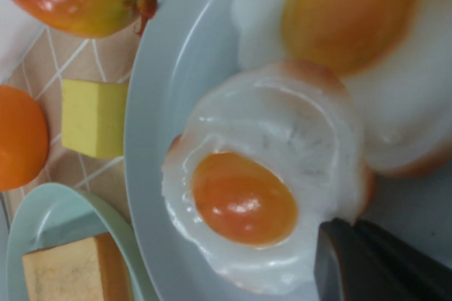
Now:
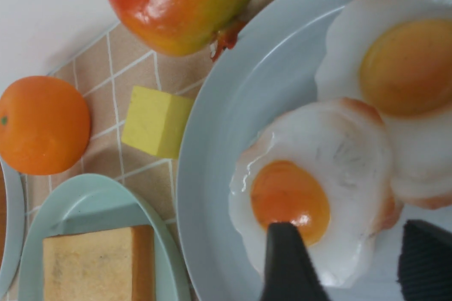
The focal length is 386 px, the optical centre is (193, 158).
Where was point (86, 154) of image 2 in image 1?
[49, 161]
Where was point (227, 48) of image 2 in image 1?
[148, 19]
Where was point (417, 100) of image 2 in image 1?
[361, 46]
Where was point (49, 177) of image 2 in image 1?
[21, 188]
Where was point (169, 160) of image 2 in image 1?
[122, 158]
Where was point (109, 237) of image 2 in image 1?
[75, 249]
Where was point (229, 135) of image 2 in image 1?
[174, 120]
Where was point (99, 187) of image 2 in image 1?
[63, 195]
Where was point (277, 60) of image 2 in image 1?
[208, 24]
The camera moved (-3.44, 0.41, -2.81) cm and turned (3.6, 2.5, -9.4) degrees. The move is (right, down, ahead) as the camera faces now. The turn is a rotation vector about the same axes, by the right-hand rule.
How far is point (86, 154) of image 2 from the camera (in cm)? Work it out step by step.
Match in image 1: (49, 161)
Lens distortion: small
Corrected for the turn = (49, 161) rotated by (-3.6, -2.5, 9.4) degrees = (29, 160)
Disparity in x = 29 - 86 = -57 px
Pixels from centre = 29 - 193 = -164 px
Depth = (focal length * move right - pixels from centre * move ahead) / disparity = (386 * (-3.44) - (-164) * (-2.81)) / (-57) = (-1327.84 - 460.84) / (-57) = -1788.68 / (-57) = 31.4 cm
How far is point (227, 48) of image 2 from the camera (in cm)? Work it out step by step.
Match in image 1: (148, 19)
Lens distortion: small
Corrected for the turn = (148, 19) rotated by (-3.6, -2.5, 9.4) degrees = (153, 38)
Disparity in x = 153 - 227 = -74 px
Pixels from centre = 153 - 193 = -40 px
Depth = (focal length * move right - pixels from centre * move ahead) / disparity = (386 * (-3.44) - (-40) * (-2.81)) / (-74) = (-1327.84 - 112.4) / (-74) = -1440.24 / (-74) = 19.5 cm
